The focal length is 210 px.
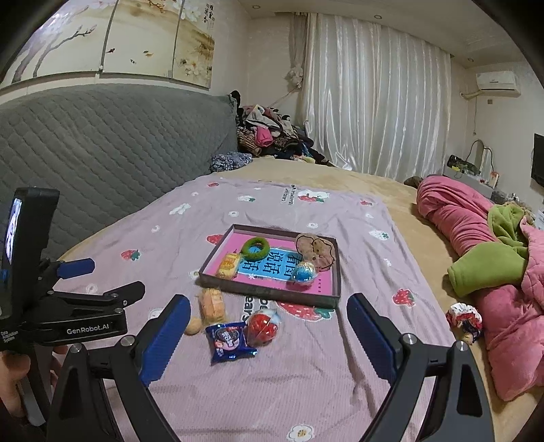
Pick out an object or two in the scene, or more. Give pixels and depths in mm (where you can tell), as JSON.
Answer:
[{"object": "orange cracker pack", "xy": [212, 305], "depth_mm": 358}, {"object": "blue cookie packet", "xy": [228, 341], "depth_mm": 295}, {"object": "red egg", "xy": [262, 326], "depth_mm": 302}, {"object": "walnut", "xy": [192, 325]}]

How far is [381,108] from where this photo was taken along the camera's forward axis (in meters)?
2.019

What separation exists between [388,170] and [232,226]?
2636 millimetres

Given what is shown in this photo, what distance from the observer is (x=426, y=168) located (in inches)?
89.82

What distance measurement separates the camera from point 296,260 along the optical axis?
52.9cm

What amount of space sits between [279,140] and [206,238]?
160.8cm

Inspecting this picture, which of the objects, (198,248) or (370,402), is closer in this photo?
(370,402)

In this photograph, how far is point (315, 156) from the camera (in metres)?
2.203

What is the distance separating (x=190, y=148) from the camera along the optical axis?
111.7 centimetres

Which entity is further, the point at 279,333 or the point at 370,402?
the point at 279,333

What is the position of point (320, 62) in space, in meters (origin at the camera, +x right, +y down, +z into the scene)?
(0.616, -2.177, 1.858)

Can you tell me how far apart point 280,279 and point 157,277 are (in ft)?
0.937

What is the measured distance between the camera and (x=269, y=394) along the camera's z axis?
232mm

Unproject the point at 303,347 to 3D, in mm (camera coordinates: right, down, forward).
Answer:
(55, 182, 310)

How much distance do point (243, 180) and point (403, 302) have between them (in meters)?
0.908

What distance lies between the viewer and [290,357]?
0.956ft

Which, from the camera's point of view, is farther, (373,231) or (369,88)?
(369,88)

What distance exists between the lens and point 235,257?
484mm
